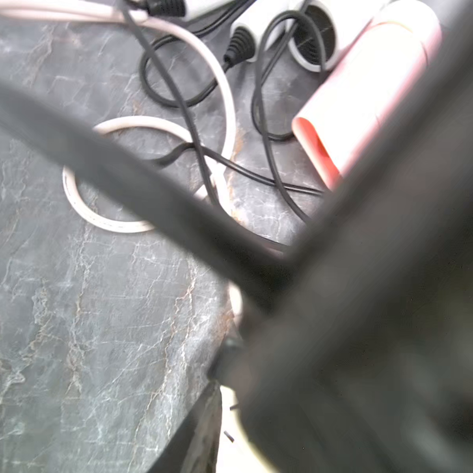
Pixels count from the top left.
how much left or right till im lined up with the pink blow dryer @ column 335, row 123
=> Right: 46 mm.
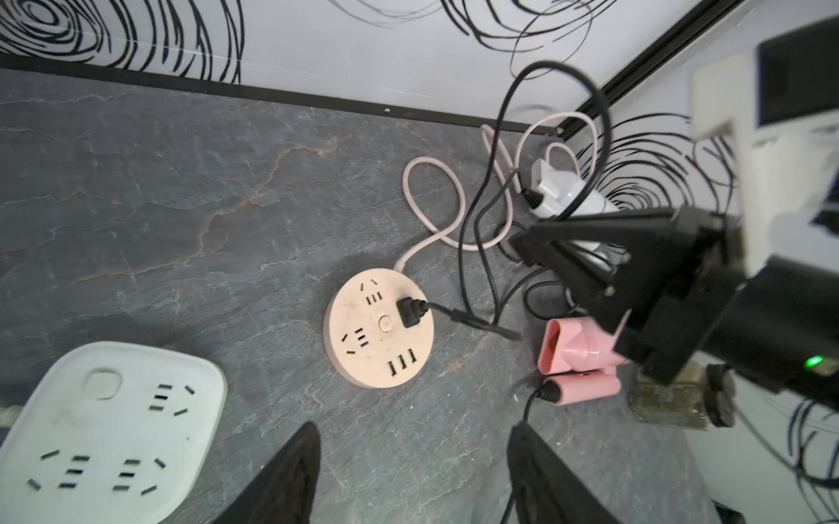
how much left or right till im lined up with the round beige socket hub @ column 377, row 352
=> Left: 36 mm.
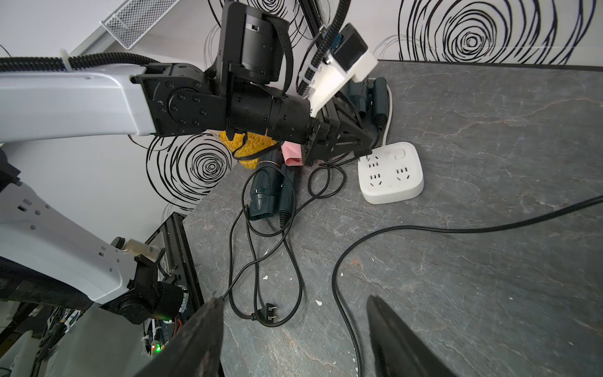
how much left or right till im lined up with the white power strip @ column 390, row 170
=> Right: 158 mm.
